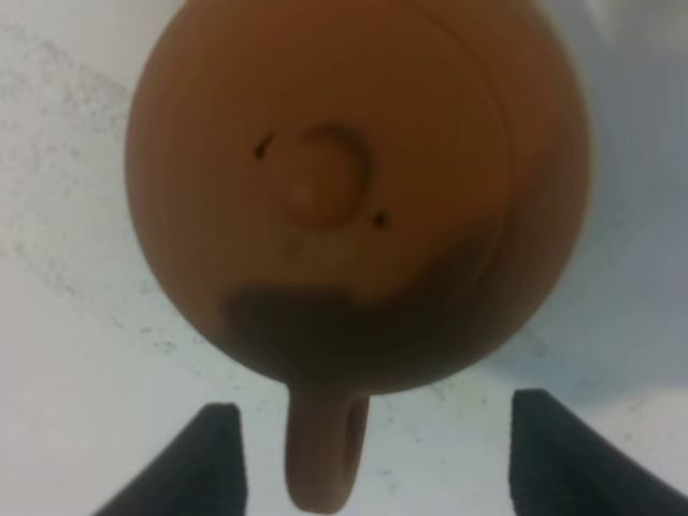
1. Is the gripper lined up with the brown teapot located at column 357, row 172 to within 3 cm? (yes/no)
no
